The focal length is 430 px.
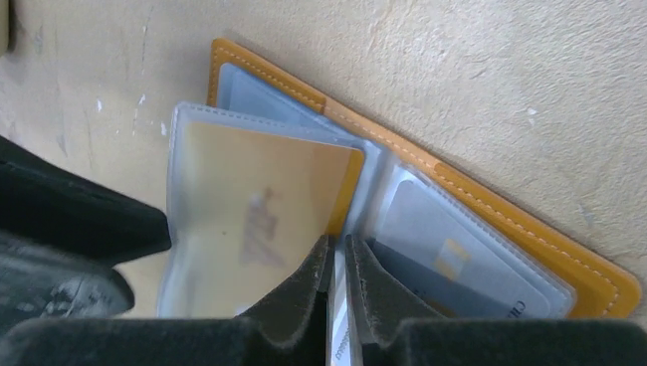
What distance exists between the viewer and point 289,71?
15.4 centimetres

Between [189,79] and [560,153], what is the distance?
0.509ft

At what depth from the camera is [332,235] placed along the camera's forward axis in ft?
0.488

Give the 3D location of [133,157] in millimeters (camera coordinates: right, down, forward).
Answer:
(-108, -14, 252)

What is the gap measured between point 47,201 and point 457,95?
127 mm

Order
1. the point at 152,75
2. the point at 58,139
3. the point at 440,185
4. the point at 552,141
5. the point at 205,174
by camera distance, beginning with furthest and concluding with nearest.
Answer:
1. the point at 58,139
2. the point at 152,75
3. the point at 205,174
4. the point at 440,185
5. the point at 552,141

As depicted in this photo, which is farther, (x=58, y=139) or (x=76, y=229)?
(x=58, y=139)

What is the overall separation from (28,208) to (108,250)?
0.027 m

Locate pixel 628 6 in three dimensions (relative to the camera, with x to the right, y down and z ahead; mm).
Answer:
(63, -36, 86)

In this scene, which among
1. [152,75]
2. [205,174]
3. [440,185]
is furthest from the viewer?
[152,75]

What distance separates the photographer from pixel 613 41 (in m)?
0.089

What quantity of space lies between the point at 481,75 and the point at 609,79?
0.029 meters

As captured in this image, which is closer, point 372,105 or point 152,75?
point 372,105

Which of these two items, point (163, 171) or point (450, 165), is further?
point (163, 171)

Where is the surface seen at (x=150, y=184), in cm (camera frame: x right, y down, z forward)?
(-9.7, 0.1, 24.7)

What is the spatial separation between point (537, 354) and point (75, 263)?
114mm

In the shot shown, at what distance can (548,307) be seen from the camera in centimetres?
10.8

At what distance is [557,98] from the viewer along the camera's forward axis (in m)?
0.099

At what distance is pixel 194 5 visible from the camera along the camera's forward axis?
181 mm

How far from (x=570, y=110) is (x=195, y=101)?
0.153 m

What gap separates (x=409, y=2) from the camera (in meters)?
0.118

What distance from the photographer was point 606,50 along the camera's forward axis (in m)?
0.091

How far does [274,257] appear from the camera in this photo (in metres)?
0.162
